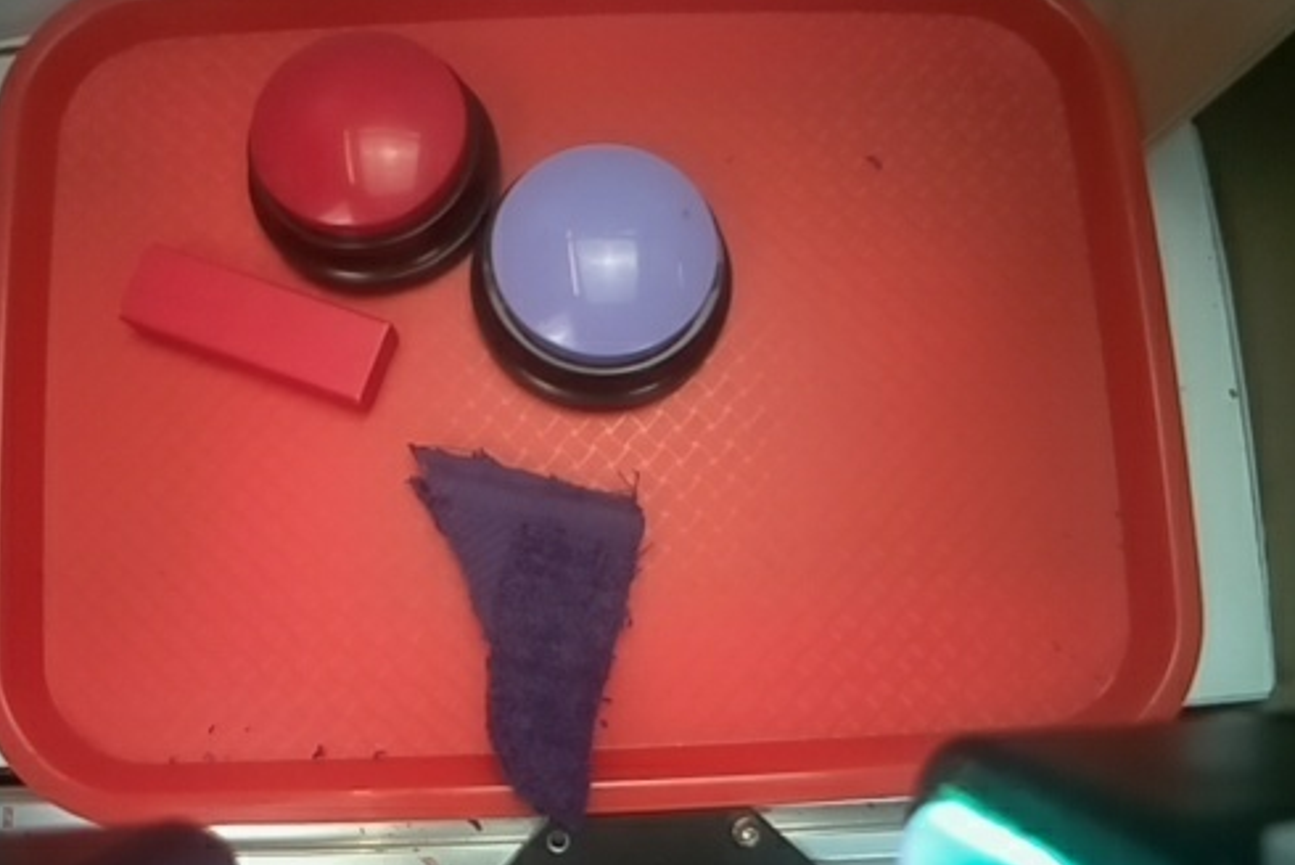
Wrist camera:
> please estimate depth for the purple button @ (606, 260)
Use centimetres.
27.0 centimetres.
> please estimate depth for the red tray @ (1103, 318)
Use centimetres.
30.8 centimetres.
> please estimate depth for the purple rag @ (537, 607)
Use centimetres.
27.9 centimetres.
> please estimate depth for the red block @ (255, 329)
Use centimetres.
28.9 centimetres.
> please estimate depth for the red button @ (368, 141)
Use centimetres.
27.4 centimetres.
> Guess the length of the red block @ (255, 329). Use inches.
3.6 inches.
